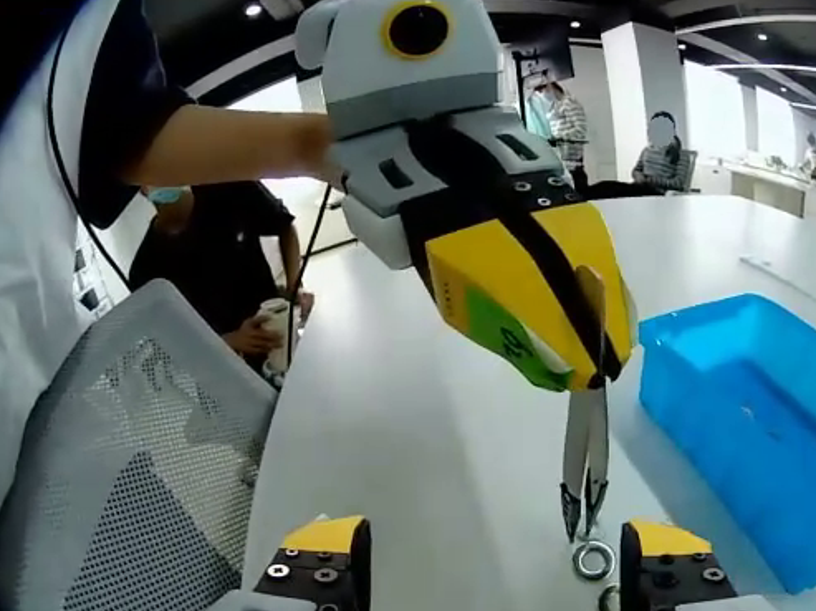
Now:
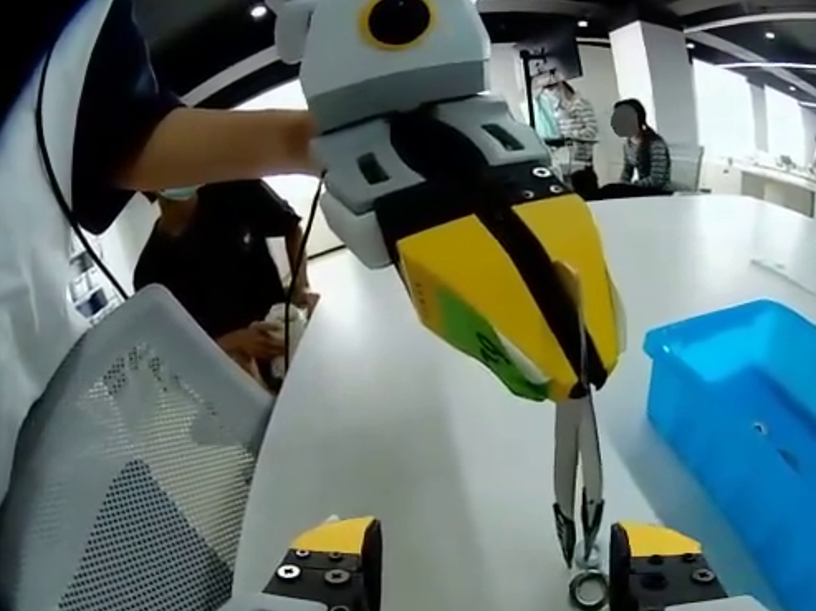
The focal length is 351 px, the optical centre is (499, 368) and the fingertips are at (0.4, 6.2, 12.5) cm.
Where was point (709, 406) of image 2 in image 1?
[700, 393]
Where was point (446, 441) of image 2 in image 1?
[450, 429]
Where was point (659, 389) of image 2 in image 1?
[651, 377]
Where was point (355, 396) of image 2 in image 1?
[357, 389]
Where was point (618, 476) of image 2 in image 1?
[616, 457]
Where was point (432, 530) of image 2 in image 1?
[438, 512]
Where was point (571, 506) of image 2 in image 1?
[579, 486]
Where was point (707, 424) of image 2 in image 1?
[698, 409]
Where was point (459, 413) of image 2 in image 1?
[463, 403]
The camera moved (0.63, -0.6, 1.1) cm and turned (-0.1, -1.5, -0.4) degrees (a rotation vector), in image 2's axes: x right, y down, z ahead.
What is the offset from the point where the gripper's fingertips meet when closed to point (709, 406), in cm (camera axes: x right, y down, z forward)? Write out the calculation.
Same point in image 1: (700, 393)
Lens distortion: too large to triangulate
Estimated depth ≈ 13.1 cm
Right of the camera ≈ 9.0 cm
Down from the camera ≈ 1.6 cm
Offset = (right, down, depth) − fingertips = (9.0, 1.6, 13.1) − (0.4, 6.2, 12.5) = (8.6, -4.6, 0.6) cm
Would closing now pinch that exact spot? no
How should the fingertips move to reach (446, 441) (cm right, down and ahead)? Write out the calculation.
Same point in image 1: (450, 429)
Lens distortion: small
With the camera's turn undone = (450, 429) rotated by (0.1, 1.5, 0.4) degrees = (459, 428)
Disparity in x = 459 − 446 = 13 px
Pixels from centre = 459 − 499 = -40 px
Depth = (focal length × move right − pixels from centre × move ahead) ÷ disparity = (351 × 0.63 − (-40) × 1.1) ÷ 13 = (221.13 − (-44)) ÷ 13 = 265.13 ÷ 13 = 20.4 cm
Right of the camera = (x − centre x) × depth ÷ focal length = (446 − 499) × 20.4 ÷ 351 = -3.1 cm
Down from the camera = (y − centre y) × depth ÷ focal length = (441 − 368) × 20.4 ÷ 351 = 4.2 cm
Offset = (right, down, depth) − fingertips = (-3.1, 4.2, 20.4) − (0.4, 6.2, 12.5) = (-3.5, -2.0, 7.9) cm
Would closing now pinch that exact spot? no
